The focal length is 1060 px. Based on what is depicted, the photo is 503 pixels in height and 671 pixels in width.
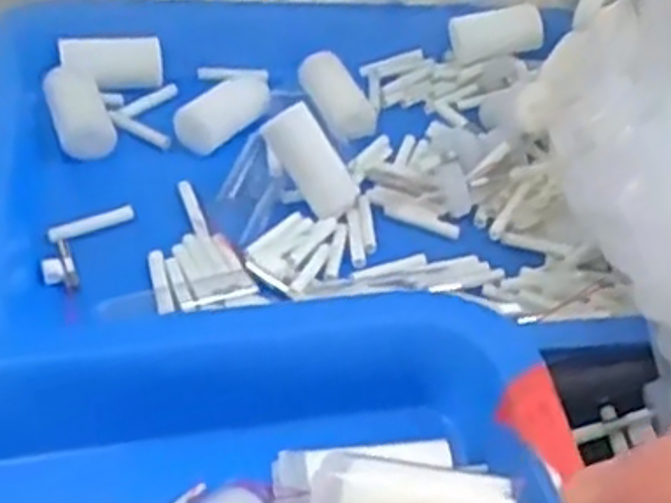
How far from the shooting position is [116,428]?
1.044 ft

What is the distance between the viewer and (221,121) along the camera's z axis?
433mm

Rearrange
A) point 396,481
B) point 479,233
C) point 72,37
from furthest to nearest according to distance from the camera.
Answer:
point 72,37 → point 479,233 → point 396,481

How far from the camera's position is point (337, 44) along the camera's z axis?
1.634 feet

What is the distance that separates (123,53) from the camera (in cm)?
45.8

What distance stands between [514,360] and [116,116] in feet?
0.703

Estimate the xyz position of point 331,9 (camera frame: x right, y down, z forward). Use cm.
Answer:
(-0.1, -11.2, 50.0)

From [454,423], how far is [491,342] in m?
0.027

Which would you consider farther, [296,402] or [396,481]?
[296,402]

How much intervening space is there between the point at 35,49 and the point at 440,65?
6.83 inches

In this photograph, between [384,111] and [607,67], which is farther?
[384,111]

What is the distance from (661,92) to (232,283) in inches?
7.23

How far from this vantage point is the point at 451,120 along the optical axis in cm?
46.0

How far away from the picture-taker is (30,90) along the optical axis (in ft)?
1.431

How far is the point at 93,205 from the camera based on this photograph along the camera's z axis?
15.87 inches

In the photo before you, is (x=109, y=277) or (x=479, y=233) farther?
(x=479, y=233)

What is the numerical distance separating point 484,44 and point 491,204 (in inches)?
4.08

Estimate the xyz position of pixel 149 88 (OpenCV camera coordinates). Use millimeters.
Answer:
(-77, -68, 463)

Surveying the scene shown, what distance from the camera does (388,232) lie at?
1.335 ft

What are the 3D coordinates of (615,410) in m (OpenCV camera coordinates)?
(0.095, 0.054, 0.352)

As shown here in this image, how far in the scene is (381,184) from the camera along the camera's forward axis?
42.3 centimetres

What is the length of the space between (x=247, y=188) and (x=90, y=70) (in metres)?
0.096

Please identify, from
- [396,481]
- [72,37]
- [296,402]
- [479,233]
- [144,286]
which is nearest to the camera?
[396,481]
